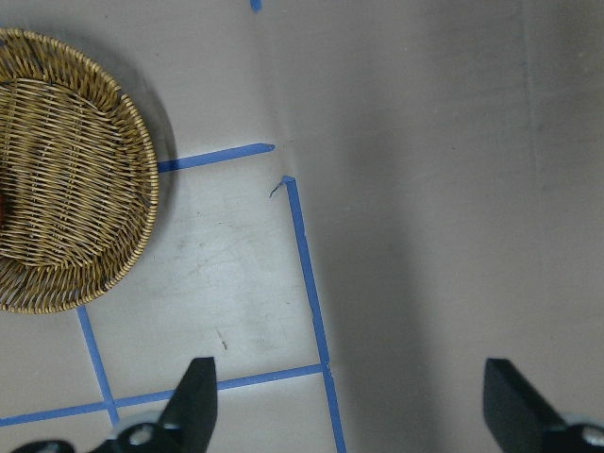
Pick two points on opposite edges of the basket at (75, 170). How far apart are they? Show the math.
True size ≈ 22.1 cm
Edges: (79, 52), (79, 304)
Apparent size = 304 − 52 = 252 px
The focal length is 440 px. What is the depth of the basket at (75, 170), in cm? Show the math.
Depth = focal length × true size ÷ apparent size = 440 × 22.1 ÷ 252 = 38.6 cm
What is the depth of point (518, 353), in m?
0.459
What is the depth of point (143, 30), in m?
0.396
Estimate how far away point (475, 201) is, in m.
0.428
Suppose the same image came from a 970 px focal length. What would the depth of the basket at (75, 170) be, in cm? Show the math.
Depth = focal length × true size ÷ apparent size = 970 × 22.1 ÷ 252 = 85.1 cm
